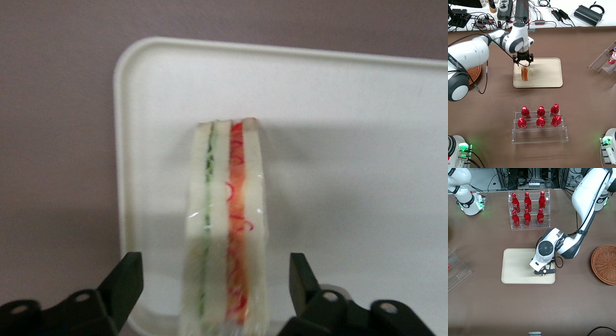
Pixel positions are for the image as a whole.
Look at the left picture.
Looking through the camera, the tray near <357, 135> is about 235 mm away.
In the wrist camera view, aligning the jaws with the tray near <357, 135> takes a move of 109 mm right and 66 mm up.
